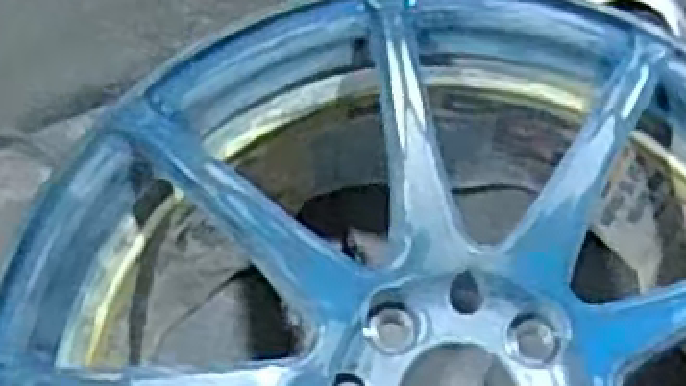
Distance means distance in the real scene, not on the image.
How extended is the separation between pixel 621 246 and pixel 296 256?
0.260m

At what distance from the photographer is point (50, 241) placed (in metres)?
0.533

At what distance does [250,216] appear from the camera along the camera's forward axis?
526mm

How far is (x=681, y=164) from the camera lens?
58.5cm

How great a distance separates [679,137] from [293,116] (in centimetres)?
21.1

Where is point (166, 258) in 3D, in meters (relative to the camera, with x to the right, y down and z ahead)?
(-0.099, 0.036, 0.635)

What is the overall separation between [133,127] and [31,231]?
67 mm

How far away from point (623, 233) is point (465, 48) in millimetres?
177

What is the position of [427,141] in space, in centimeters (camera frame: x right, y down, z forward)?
(4.2, -2.6, 54.4)

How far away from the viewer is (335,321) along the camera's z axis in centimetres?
51.9

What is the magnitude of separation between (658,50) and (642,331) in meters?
0.149

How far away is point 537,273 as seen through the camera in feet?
1.736

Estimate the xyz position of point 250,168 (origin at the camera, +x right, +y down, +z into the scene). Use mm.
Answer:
(-52, -15, 637)

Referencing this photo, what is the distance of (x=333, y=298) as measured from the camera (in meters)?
0.520

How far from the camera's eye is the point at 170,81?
1.841ft

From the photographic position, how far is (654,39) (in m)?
0.565

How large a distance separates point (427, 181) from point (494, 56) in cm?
10.1

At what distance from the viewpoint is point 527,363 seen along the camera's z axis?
0.545 meters
